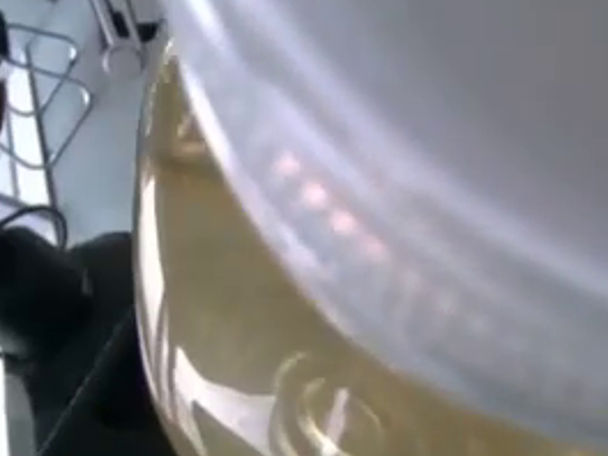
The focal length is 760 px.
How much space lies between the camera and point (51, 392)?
519 mm

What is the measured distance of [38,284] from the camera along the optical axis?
1.676ft

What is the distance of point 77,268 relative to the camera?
545mm

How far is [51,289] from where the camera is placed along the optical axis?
51.7 cm

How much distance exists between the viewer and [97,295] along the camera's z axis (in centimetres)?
55.0
